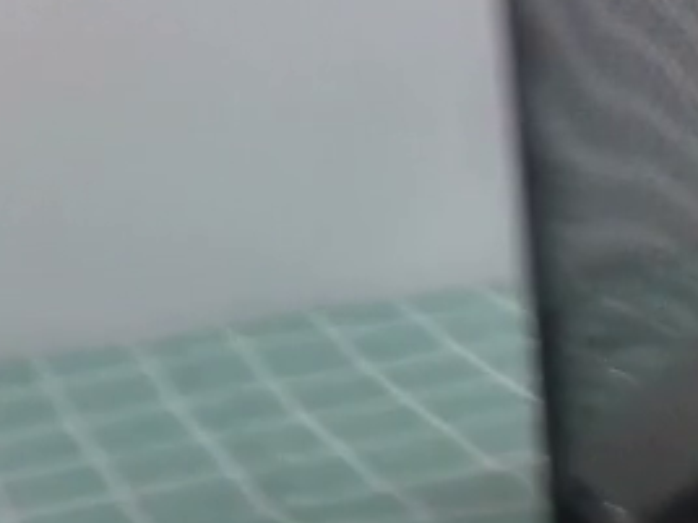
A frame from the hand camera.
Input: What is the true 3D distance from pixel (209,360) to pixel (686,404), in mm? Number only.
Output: 302
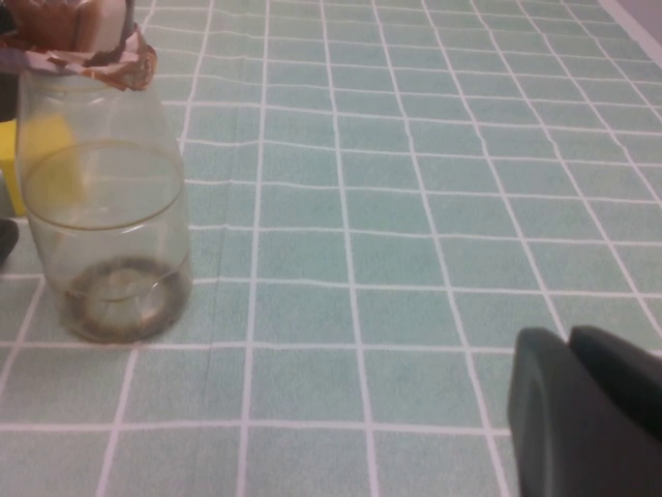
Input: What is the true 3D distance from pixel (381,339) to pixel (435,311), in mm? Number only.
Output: 40
